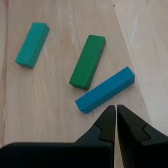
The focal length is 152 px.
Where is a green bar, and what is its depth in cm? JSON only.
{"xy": [88, 61], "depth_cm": 19.5}
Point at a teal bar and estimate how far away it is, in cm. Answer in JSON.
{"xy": [31, 38], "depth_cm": 22.8}
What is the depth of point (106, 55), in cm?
20.9
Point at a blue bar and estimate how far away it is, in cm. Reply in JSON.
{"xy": [105, 89], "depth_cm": 16.9}
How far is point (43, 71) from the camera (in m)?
0.22
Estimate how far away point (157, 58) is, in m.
0.19
